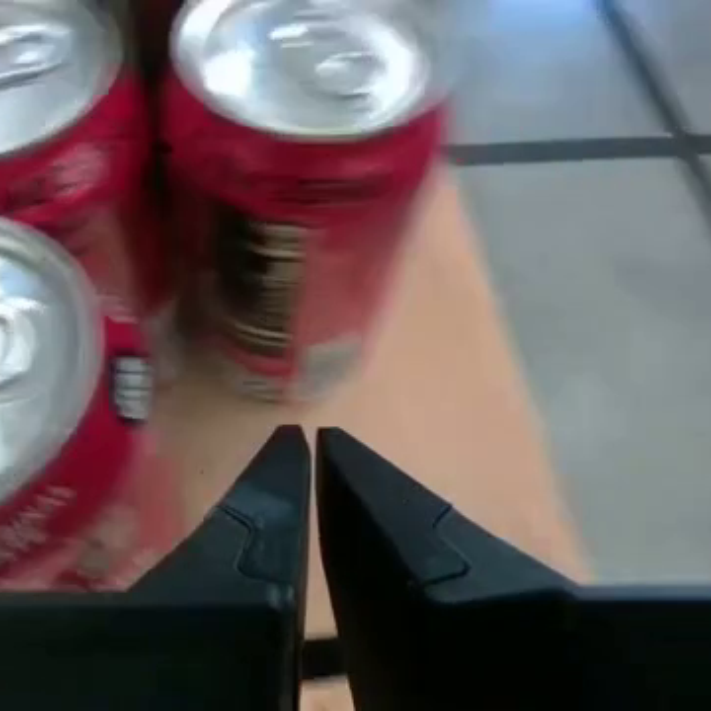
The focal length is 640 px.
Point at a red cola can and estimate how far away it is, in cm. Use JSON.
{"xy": [303, 107], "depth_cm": 12.3}
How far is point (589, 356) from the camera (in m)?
1.319
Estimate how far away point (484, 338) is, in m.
0.240
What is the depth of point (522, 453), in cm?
21.9
